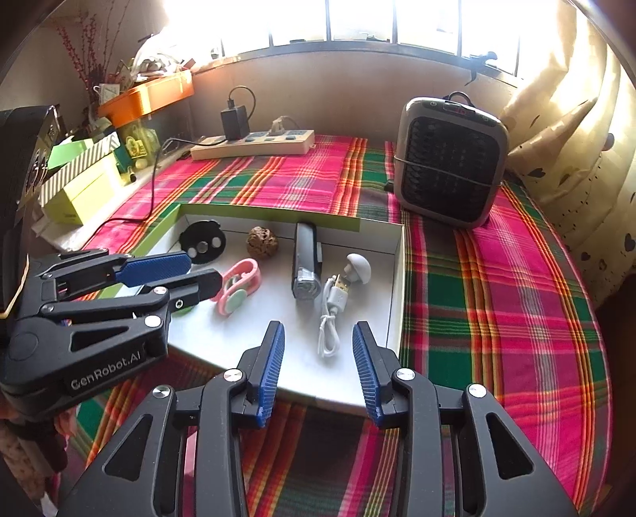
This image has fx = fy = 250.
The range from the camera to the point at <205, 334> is 174 mm.
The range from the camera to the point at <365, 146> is 421 mm.
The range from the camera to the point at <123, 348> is 64 mm.
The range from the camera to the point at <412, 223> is 255 mm.
